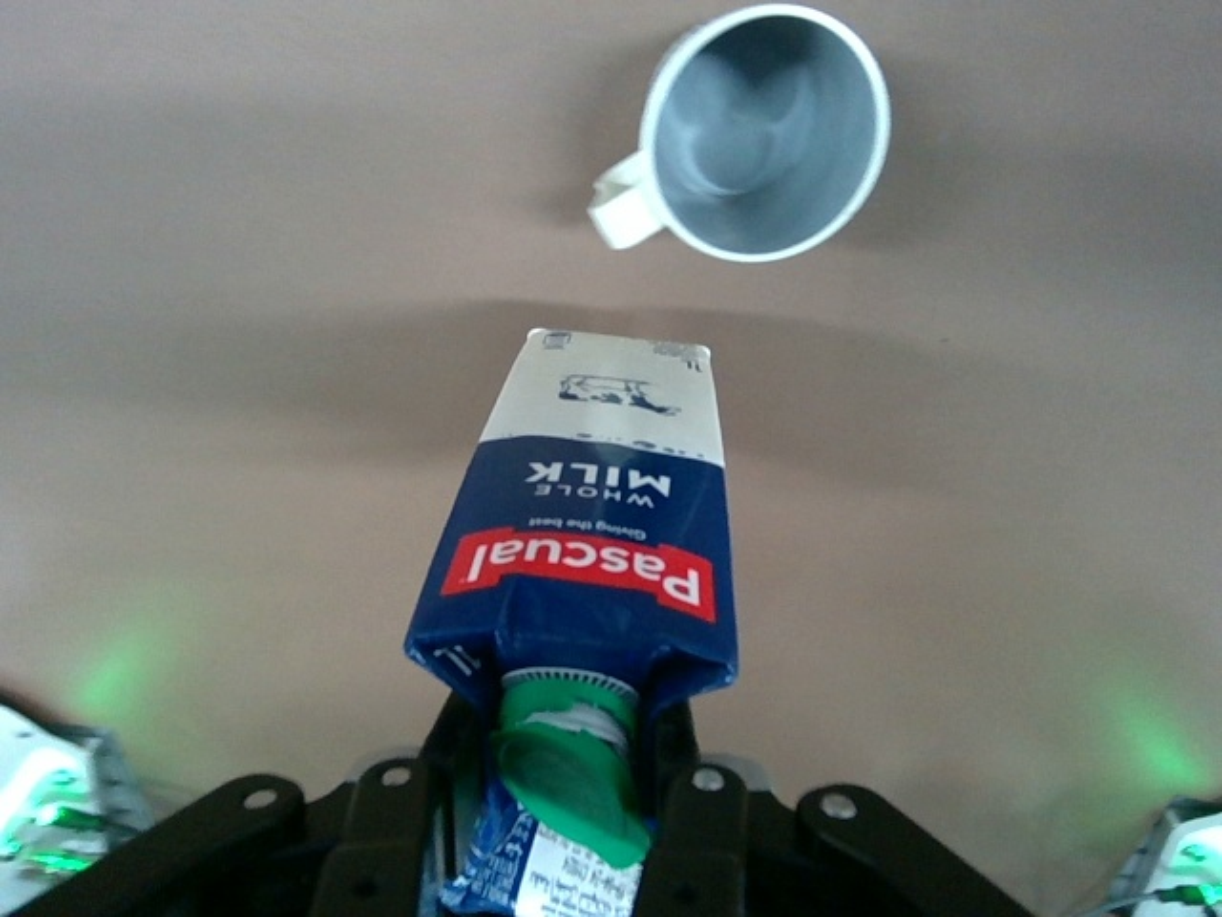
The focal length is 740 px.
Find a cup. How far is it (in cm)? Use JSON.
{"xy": [766, 123], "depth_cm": 33.1}
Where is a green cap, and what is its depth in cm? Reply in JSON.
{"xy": [566, 774], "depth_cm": 13.1}
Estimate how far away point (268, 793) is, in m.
0.110
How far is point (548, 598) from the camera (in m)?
0.145
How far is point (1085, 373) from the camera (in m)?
0.391
